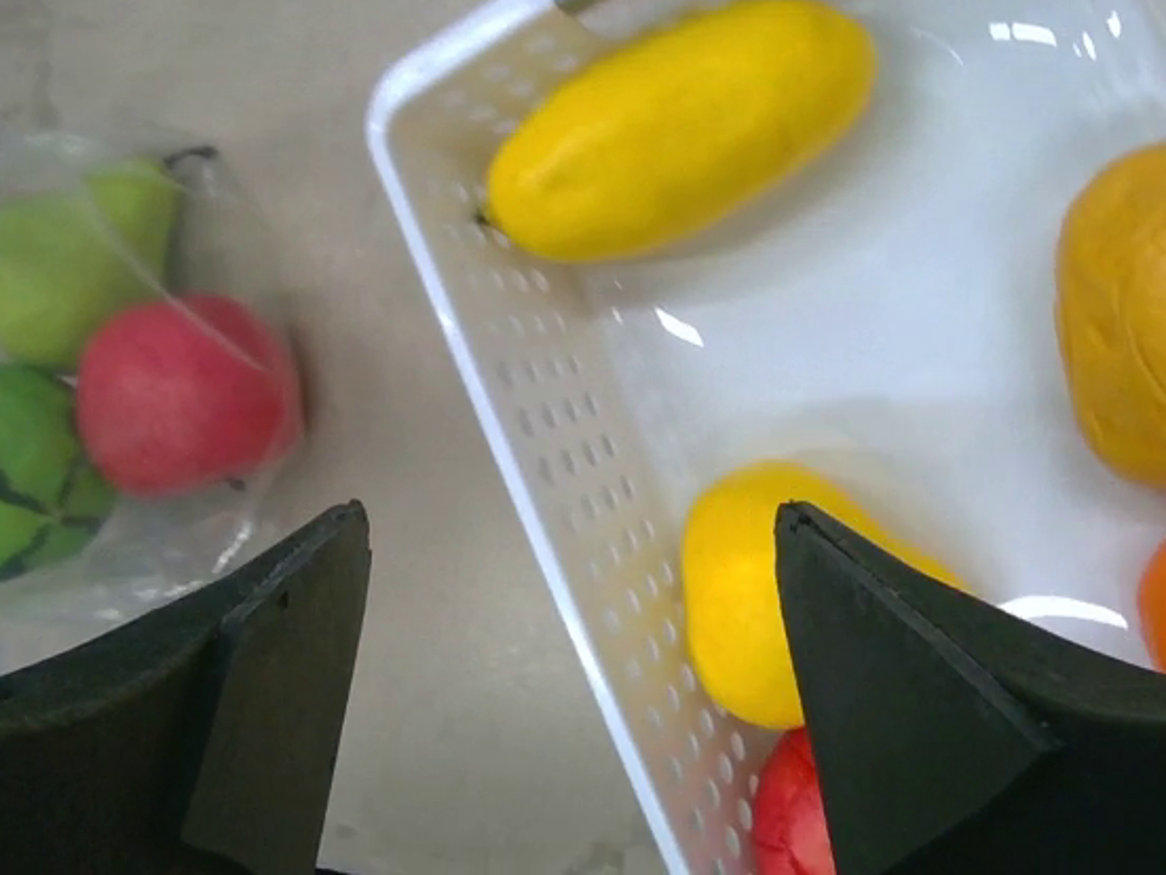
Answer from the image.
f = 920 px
- Give the true size of the yellow fruit at pixel <712, 106> along its longest axis.
- 11.1 cm
- What width must the gripper clear to close on the yellow fruit at pixel <712, 106>?
- 5.3 cm
- The red fruit at pixel <189, 417> less wide than 10 cm? (yes/no)
- Yes
- Camera distance of the yellow fruit at pixel <712, 106>?
- 24.1 cm
